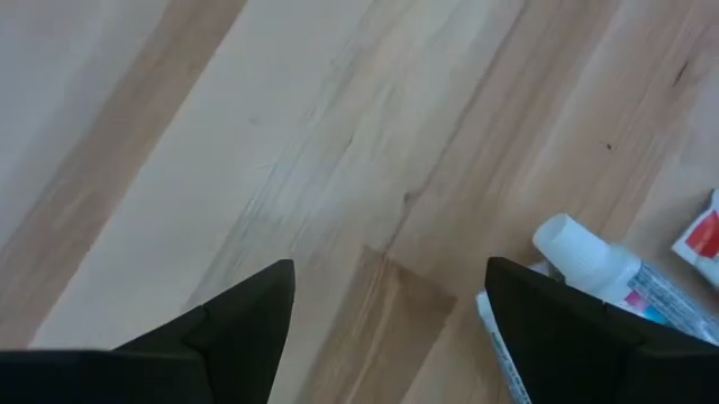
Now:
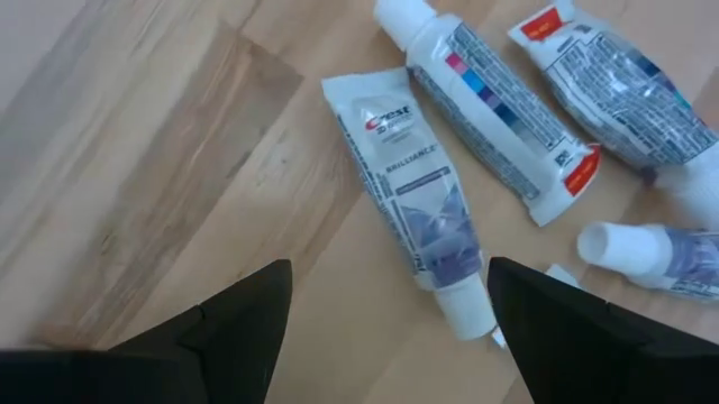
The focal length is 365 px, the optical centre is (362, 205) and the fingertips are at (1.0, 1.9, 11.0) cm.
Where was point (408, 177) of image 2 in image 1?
out of view
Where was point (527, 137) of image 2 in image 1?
out of view
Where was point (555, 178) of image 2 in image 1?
out of view
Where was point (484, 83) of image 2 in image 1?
[667, 319]
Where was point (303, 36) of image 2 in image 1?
[451, 254]
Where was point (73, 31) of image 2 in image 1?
[215, 270]
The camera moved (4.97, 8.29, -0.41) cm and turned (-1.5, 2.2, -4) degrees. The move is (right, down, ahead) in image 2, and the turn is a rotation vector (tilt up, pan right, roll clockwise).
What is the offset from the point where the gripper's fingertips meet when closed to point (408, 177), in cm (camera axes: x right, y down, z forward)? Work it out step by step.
Match in image 1: out of view, so can't triangulate
Depth: about 12.0 cm
Right of the camera = (x - centre x) * depth / focal length = (408 - 362) * 12.0 / 365 = 1.5 cm
Down from the camera = (y - centre y) * depth / focal length = (177 - 205) * 12.0 / 365 = -0.9 cm
Offset = (right, down, depth) - fingertips = (1.5, -0.9, 12.0) - (1.0, 1.9, 11.0) = (0.5, -2.8, 1.0) cm
Between the fingers? no
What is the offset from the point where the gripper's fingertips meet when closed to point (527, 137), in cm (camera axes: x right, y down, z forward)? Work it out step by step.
Match in image 1: out of view, so can't triangulate
Depth: about 12.9 cm
Right of the camera = (x - centre x) * depth / focal length = (527 - 362) * 12.9 / 365 = 5.8 cm
Down from the camera = (y - centre y) * depth / focal length = (137 - 205) * 12.9 / 365 = -2.4 cm
Offset = (right, down, depth) - fingertips = (5.8, -2.4, 12.9) - (1.0, 1.9, 11.0) = (4.8, -4.3, 1.9) cm
Between the fingers? no
